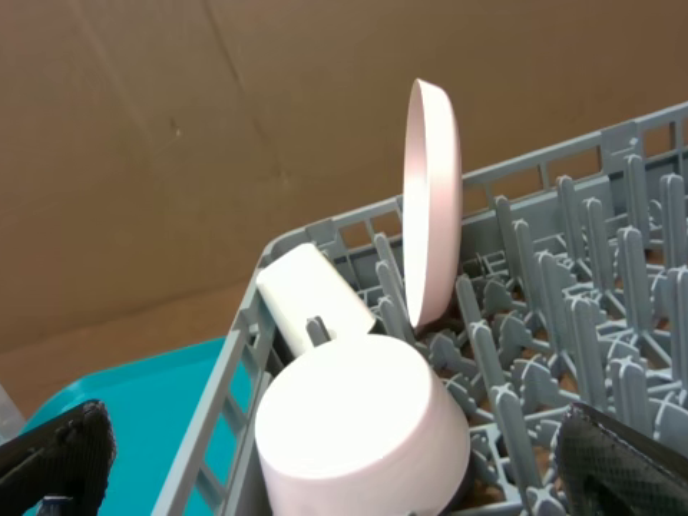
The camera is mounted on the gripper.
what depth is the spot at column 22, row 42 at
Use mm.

543 mm

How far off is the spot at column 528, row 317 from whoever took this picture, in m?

0.364 m

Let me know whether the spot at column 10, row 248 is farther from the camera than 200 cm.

no

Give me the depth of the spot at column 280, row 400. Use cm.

25.4 cm

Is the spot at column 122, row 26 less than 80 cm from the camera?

yes

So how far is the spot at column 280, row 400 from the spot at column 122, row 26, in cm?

49.4 cm

